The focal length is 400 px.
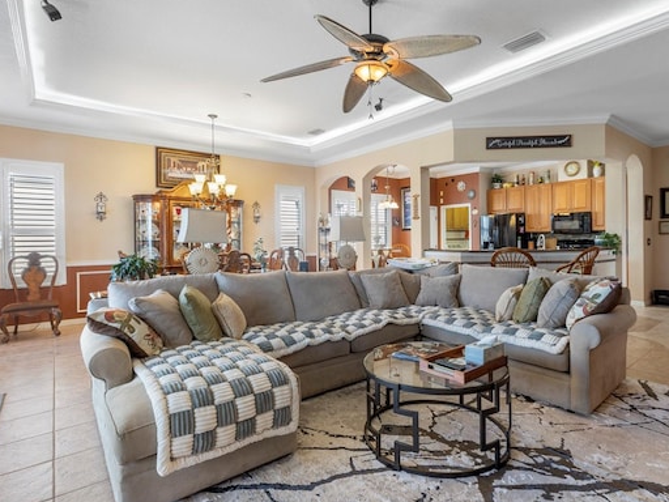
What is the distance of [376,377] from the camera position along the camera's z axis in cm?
210

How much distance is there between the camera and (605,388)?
2723 mm

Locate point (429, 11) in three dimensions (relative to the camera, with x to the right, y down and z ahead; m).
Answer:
(0.72, -1.82, 2.98)

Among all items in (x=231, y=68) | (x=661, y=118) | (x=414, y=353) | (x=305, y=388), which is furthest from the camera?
(x=661, y=118)

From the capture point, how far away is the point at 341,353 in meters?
3.11

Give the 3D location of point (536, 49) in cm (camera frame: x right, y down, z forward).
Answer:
(188, -187, 358)

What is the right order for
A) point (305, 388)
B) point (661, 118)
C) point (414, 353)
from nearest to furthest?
1. point (414, 353)
2. point (305, 388)
3. point (661, 118)

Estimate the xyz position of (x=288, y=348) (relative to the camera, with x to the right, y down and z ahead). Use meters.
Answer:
(-0.32, 0.68, 2.86)

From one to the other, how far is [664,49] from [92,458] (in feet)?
16.9

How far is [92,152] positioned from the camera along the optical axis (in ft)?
20.0

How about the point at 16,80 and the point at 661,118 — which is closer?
the point at 16,80

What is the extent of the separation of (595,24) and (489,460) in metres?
3.41

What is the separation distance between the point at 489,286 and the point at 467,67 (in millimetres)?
2217

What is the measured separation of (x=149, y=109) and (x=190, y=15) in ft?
8.72

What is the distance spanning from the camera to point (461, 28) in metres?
3.24

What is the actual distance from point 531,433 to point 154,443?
2037mm

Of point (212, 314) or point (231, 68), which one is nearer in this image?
point (212, 314)

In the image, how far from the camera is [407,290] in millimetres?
4235

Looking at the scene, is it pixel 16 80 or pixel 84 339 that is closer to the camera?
pixel 84 339

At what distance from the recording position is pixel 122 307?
9.47ft

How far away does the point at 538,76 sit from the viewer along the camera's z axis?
3.81 metres

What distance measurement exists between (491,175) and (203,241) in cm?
751

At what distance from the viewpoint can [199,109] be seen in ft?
17.7
